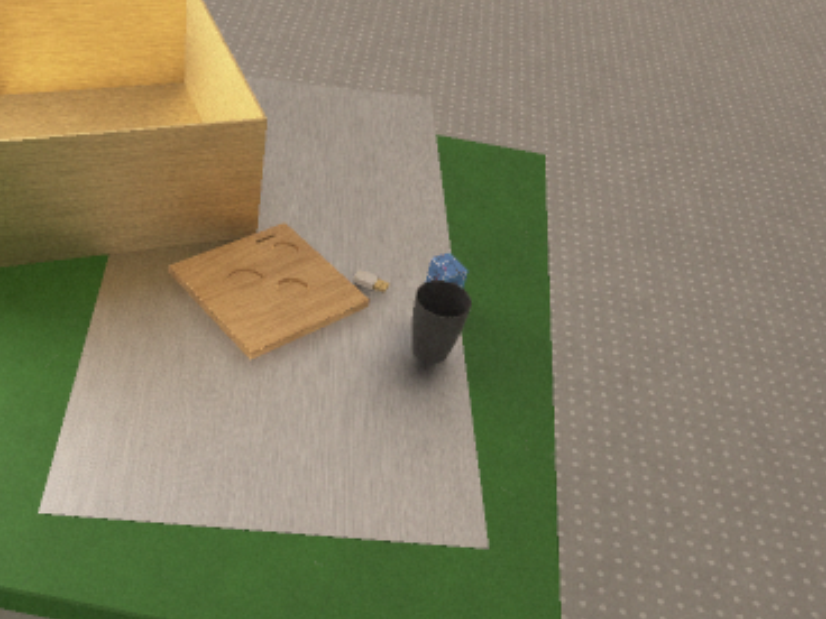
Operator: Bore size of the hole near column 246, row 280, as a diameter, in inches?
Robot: Approximately 1.4 inches.
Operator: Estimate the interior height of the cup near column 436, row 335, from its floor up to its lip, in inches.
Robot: Approximately 2.4 inches.
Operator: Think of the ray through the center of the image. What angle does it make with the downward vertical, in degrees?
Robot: Approximately 49°.
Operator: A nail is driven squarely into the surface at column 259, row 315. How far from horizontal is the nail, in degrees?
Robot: Approximately 90°.
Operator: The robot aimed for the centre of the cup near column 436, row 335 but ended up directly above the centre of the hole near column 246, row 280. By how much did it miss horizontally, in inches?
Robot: Approximately 7.4 inches.
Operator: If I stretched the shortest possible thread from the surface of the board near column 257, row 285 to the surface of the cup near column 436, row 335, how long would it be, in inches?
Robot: Approximately 2.3 inches.
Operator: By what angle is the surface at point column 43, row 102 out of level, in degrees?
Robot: Approximately 2°.
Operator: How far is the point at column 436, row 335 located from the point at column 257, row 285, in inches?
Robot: Approximately 7.3 inches.
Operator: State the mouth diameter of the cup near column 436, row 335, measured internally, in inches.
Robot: Approximately 1.9 inches.
